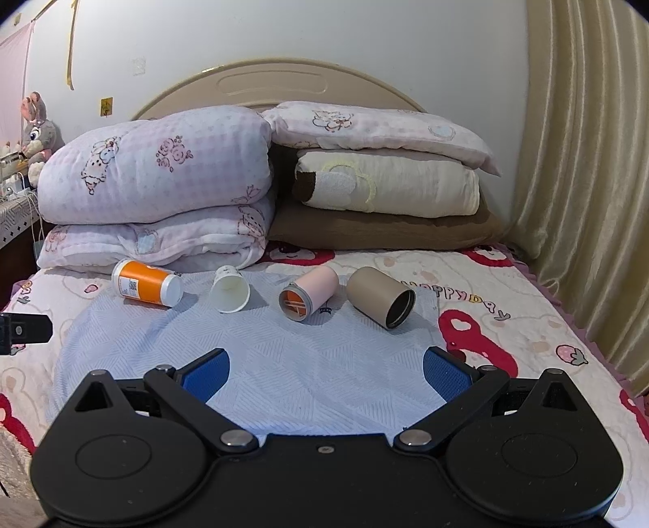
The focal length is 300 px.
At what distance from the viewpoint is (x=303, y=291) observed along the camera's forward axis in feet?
1.534

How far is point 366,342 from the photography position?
451 mm

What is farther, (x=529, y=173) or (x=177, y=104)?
(x=529, y=173)

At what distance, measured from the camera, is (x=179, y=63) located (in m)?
0.846

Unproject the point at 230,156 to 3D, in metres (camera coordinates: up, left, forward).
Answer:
(0.246, 0.184, 0.529)

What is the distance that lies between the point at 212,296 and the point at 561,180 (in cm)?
117.7

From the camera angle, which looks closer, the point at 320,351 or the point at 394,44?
the point at 320,351

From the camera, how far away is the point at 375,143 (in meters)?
0.651

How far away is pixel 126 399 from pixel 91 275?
0.748m

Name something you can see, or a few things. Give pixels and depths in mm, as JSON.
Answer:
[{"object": "pink cup", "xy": [309, 297], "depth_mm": 468}, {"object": "curtain", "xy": [576, 183], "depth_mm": 725}, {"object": "tan cup", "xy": [379, 297], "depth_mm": 461}, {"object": "orange cup", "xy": [147, 287], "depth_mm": 471}, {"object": "light blue cloth", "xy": [260, 366], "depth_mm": 401}, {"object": "white paper cup", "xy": [229, 293], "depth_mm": 495}]

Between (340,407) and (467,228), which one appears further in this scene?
(467,228)

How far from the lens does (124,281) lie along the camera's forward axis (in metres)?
0.469

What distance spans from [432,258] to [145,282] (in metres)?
0.645

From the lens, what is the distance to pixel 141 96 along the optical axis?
0.895 m

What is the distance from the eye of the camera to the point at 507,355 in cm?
44.7

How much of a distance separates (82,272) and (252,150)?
536 millimetres

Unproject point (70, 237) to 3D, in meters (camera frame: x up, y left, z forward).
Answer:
(0.110, 0.615, 0.532)

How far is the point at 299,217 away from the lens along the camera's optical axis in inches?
28.07
